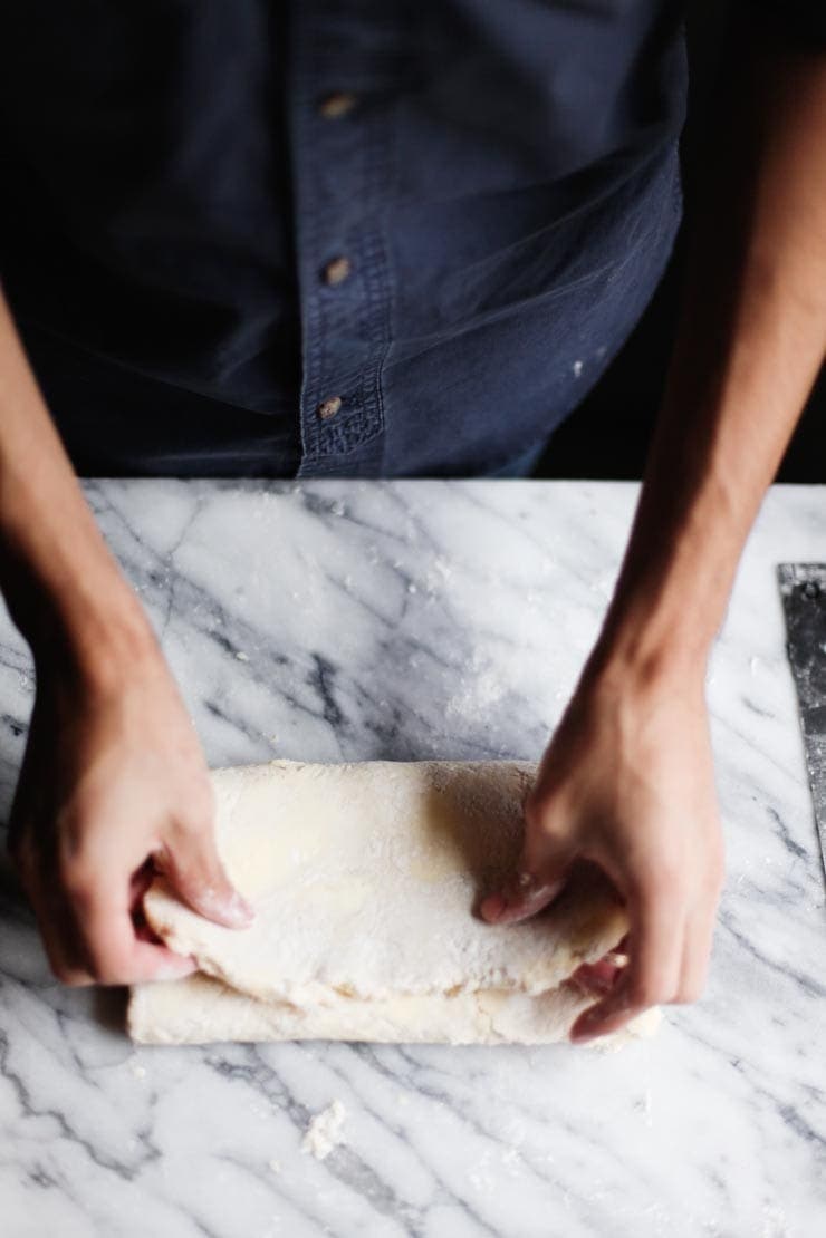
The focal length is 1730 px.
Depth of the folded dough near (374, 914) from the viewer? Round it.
Around 92 cm

